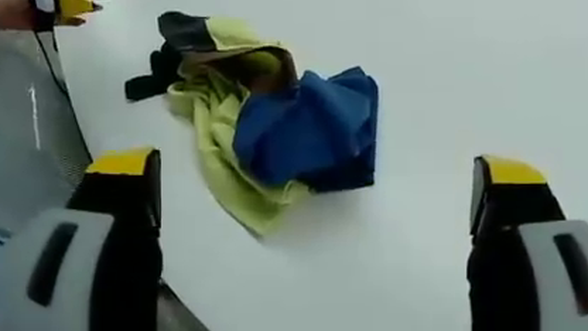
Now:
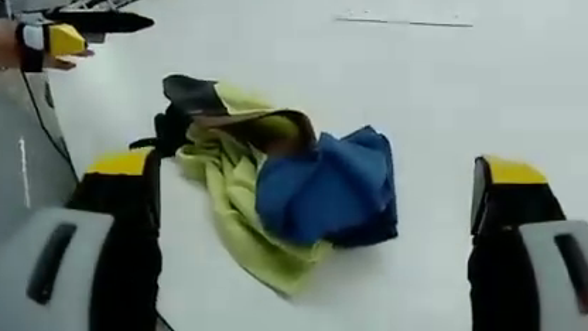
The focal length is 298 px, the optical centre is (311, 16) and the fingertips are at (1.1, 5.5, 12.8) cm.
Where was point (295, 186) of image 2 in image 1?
[270, 124]
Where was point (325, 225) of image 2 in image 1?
[298, 166]
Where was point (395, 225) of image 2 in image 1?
[372, 173]
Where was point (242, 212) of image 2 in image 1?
[223, 149]
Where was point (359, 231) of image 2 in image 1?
[331, 173]
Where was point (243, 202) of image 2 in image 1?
[225, 139]
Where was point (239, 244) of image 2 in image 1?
[218, 181]
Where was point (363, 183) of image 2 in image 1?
[339, 124]
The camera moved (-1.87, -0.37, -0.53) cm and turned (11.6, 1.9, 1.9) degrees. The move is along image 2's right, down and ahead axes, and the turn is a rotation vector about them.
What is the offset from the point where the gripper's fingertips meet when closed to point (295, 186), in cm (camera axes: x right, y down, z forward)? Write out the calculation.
Match in image 1: (270, 124)
Lens distortion: large, but it has little effect on this depth
With the camera's turn undone = (270, 124) rotated by (-11.6, -1.9, -1.9) degrees = (260, 201)
Parallax in x = 260 − 295 = -35 px
Pixels from centre = 260 − 311 = -51 px
Depth = (focal length × move right − pixels from centre × move ahead) ÷ parallax = (298 × (-1.87) − (-51) × (-0.53)) ÷ (-35) = (-557.26 − 27.03) ÷ (-35) = -584.29 ÷ (-35) = 16.7 cm
Right of the camera ≈ -1.0 cm
Down from the camera ≈ 10.7 cm
Offset = (right, down, depth) − fingertips = (-1.0, 10.7, 16.7) − (1.1, 5.5, 12.8) = (-2.1, 5.2, 3.9) cm
Is that point where the fingertips would close? no
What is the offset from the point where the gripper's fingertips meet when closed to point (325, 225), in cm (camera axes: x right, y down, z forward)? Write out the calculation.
Match in image 1: (298, 166)
Lens distortion: too large to triangulate
Estimated depth ≈ 14.5 cm
Right of the camera ≈ 0.8 cm
Down from the camera ≈ 12.3 cm
Offset = (right, down, depth) − fingertips = (0.8, 12.3, 14.5) − (1.1, 5.5, 12.8) = (-0.3, 6.8, 1.7) cm
Is that point where the fingertips would close? no
